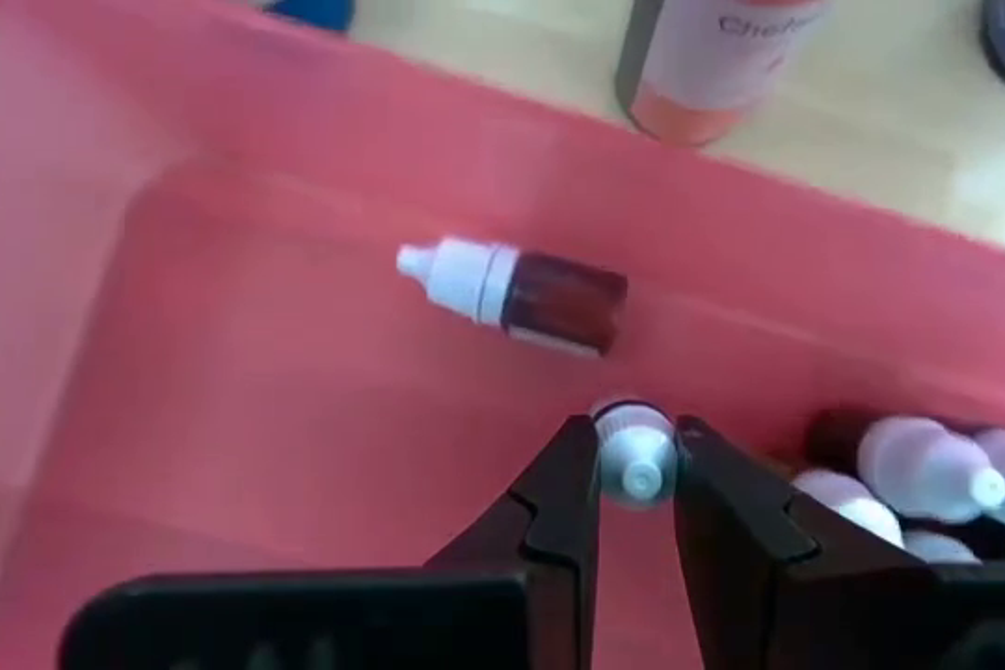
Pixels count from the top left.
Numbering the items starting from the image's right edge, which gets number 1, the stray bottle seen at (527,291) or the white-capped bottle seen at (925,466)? The white-capped bottle
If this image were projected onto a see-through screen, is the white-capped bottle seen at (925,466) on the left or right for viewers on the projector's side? Right
